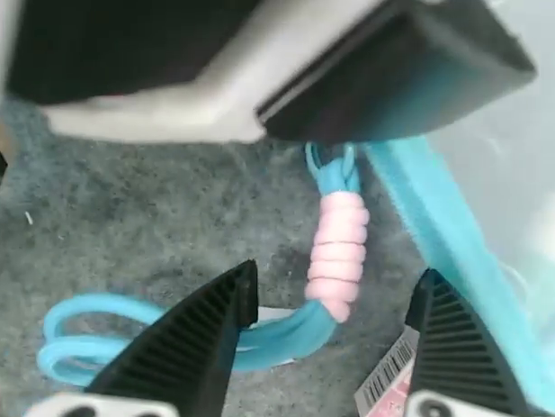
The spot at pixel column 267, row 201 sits 0.139 meters from the camera.
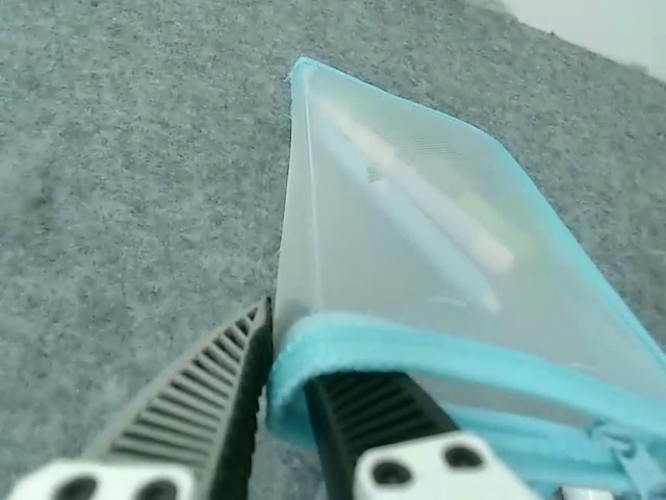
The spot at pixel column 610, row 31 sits 0.357 meters from the camera.
